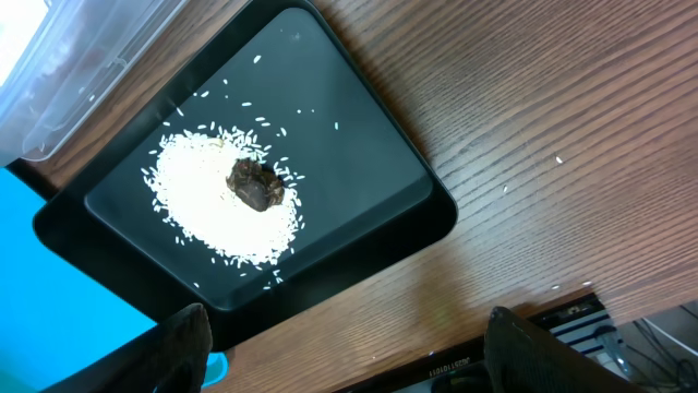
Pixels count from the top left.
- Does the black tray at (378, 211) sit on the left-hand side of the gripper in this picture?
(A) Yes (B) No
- B
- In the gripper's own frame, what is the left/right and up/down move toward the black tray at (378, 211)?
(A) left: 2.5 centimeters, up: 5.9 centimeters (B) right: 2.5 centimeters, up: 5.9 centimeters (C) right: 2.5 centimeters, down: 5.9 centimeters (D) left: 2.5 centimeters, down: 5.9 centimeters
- C
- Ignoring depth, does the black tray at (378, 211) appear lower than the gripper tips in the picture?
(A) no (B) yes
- A
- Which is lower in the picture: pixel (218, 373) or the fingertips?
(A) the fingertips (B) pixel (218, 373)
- B
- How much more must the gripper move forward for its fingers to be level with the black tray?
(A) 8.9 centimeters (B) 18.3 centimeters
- B
